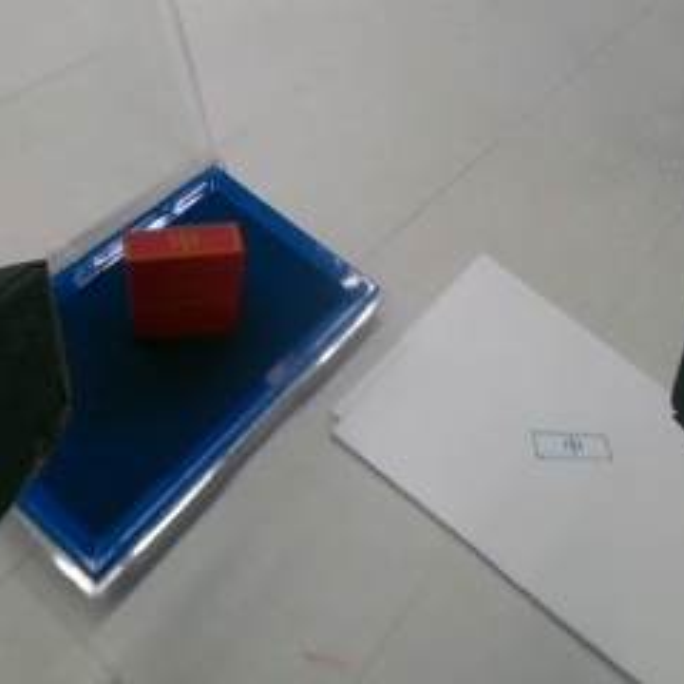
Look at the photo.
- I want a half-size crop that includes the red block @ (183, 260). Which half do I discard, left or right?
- right
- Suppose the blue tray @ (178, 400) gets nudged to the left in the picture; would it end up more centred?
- no
